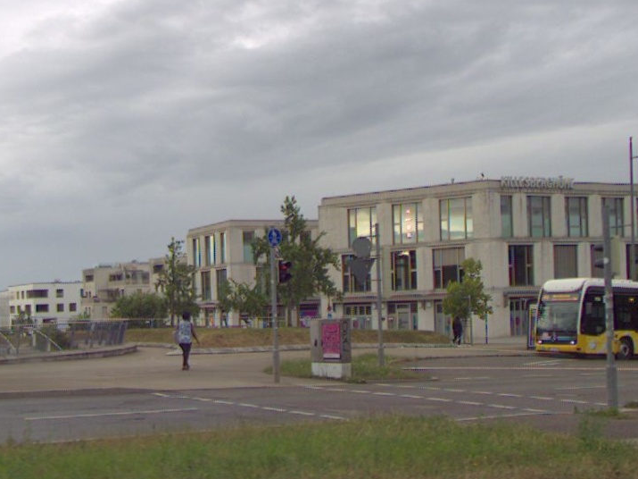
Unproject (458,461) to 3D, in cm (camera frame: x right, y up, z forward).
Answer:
(123, -193, 816)

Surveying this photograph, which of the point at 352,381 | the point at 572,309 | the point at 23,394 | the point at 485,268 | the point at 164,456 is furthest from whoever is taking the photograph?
the point at 485,268

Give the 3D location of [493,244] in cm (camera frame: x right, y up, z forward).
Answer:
(1392, -51, 7628)

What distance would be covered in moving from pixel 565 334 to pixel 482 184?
37478 mm

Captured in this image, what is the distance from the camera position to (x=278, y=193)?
157 ft

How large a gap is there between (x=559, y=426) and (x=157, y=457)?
5.51m

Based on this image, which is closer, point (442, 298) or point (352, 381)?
point (352, 381)

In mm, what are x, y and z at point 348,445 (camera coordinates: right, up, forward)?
(271, -1900, 8518)

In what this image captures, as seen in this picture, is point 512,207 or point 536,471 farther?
point 512,207

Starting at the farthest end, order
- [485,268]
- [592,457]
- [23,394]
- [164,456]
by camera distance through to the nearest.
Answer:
1. [485,268]
2. [23,394]
3. [592,457]
4. [164,456]

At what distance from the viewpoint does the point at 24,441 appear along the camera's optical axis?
827 centimetres

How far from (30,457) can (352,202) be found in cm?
7521

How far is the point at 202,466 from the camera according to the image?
6814 millimetres

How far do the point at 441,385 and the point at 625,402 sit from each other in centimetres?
381

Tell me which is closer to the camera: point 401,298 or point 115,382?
point 115,382

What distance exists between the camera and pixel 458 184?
76942mm

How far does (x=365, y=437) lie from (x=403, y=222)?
7160 cm

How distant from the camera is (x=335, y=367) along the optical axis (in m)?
22.9

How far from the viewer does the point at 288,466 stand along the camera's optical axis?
22.3 ft

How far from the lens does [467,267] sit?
6588cm

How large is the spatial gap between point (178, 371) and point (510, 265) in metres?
64.3

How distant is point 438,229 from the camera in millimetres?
77853

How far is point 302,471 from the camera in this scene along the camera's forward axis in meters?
7.24
